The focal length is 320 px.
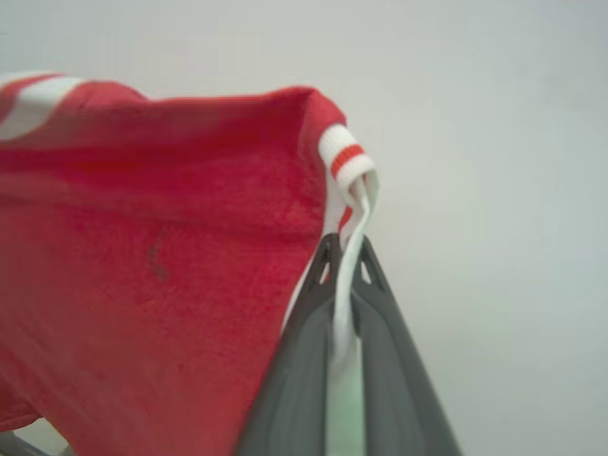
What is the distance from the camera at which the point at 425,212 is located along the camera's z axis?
23.4cm

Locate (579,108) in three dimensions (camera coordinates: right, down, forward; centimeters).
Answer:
(19.1, -8.3, 19.5)

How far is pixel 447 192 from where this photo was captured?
0.225 meters

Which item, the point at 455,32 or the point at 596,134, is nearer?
the point at 596,134

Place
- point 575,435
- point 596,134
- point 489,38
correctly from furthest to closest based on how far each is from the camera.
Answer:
point 575,435 → point 489,38 → point 596,134

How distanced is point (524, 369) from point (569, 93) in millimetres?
224

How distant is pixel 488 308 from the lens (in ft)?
0.799

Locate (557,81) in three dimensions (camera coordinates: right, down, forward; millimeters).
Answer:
(181, -106, 203)

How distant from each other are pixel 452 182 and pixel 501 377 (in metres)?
0.181

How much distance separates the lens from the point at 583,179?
195 millimetres

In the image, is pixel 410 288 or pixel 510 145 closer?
pixel 510 145

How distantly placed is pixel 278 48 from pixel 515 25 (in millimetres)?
176

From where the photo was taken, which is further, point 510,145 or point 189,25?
point 189,25

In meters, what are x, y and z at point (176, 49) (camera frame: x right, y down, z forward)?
(-0.097, -0.136, 0.251)

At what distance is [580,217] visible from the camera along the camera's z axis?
7.99 inches

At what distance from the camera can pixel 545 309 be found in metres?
0.230

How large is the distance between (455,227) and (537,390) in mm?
171

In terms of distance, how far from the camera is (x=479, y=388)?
10.58 inches

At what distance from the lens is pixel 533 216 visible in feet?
0.696

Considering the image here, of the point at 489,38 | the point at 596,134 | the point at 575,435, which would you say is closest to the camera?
the point at 596,134

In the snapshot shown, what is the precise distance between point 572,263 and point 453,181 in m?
0.110

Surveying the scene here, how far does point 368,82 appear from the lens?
219mm

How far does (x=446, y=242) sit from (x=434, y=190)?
4.2 cm
